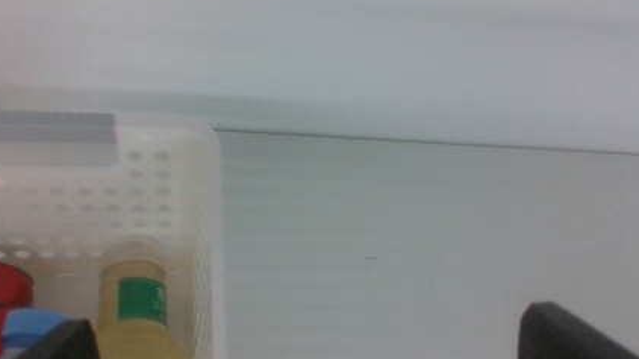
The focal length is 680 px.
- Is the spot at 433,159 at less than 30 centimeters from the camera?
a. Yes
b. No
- b.
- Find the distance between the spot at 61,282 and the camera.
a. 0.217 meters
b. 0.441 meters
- b.
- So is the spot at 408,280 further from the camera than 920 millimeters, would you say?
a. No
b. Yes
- a.
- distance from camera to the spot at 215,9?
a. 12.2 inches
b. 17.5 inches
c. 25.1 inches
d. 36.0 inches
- b.
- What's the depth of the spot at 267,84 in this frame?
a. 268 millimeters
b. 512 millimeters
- b.
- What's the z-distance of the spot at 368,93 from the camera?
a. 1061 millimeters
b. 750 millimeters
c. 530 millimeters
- c.
